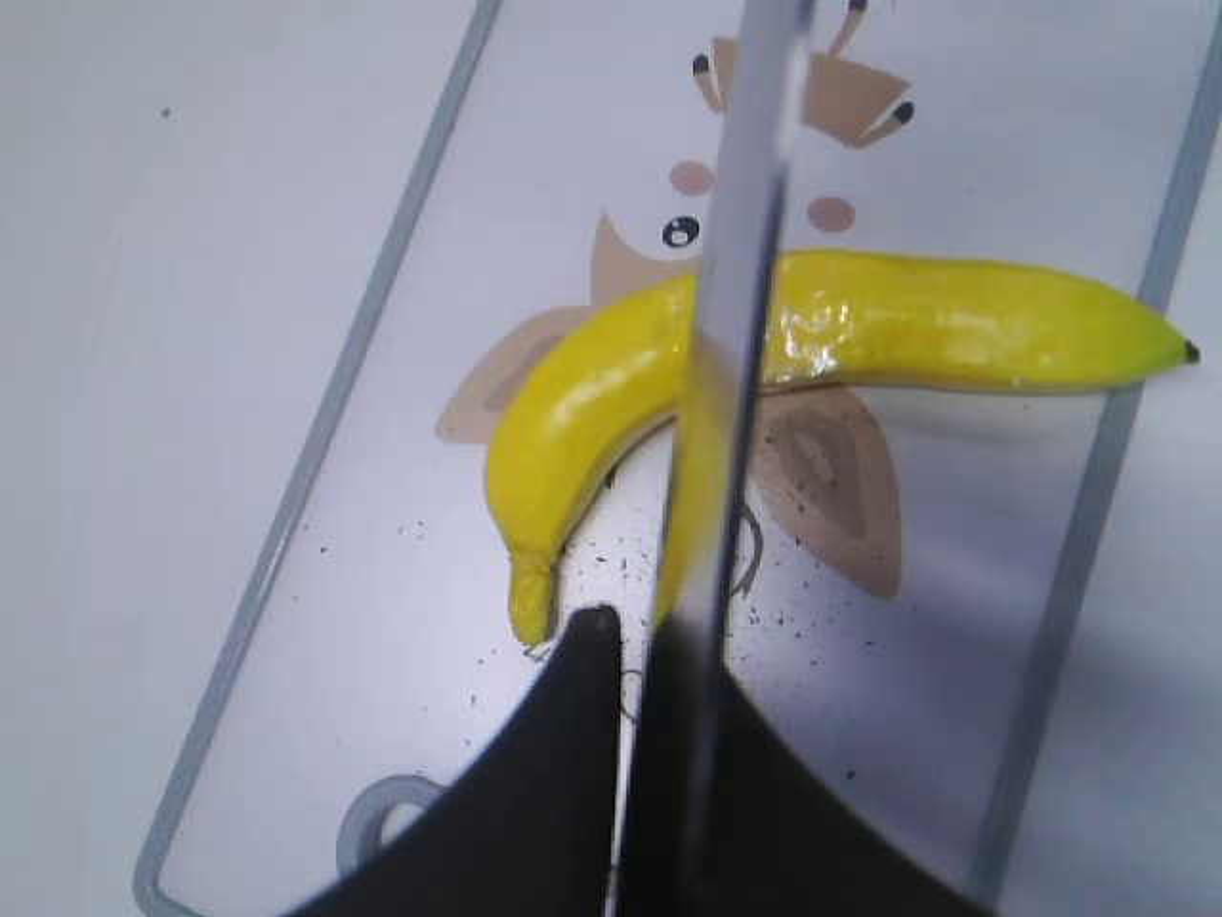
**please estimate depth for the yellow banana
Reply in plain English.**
The camera is 9.2 inches from the yellow banana.

